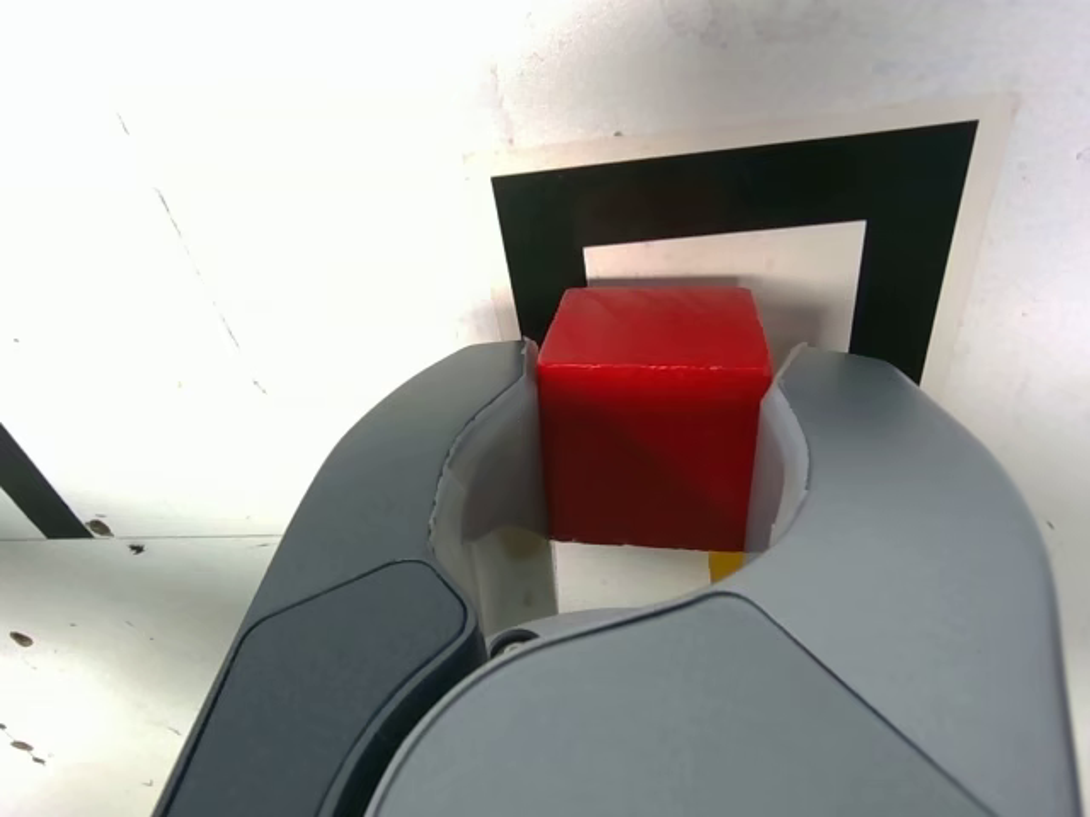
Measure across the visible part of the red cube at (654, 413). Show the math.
Physical size ≈ 5.2 cm
Edge pixels: (654, 288), (654, 545)
Apparent size = 545 - 288 = 257 px
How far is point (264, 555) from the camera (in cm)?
23.2
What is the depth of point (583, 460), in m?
0.118
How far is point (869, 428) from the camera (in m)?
0.085
